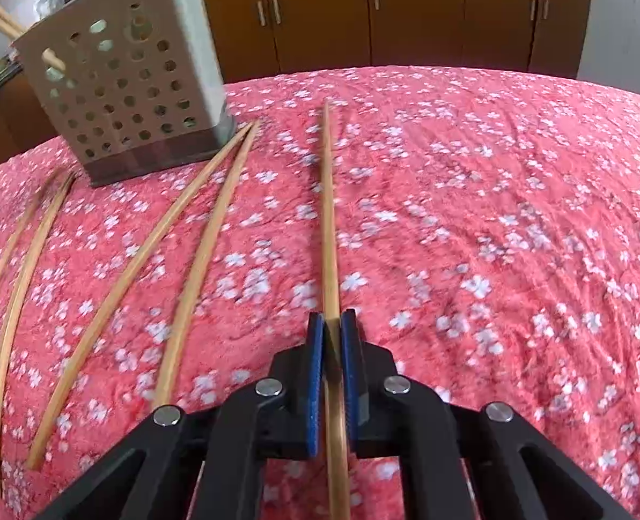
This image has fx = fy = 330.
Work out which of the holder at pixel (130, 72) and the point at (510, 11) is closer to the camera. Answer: the holder at pixel (130, 72)
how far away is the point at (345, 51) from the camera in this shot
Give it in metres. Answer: 1.133 m
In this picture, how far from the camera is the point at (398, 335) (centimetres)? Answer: 12.6 cm
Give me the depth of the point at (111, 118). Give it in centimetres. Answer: 17.8 cm
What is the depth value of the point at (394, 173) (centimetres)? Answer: 18.6 cm
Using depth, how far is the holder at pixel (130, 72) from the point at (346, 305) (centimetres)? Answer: 18.6 cm
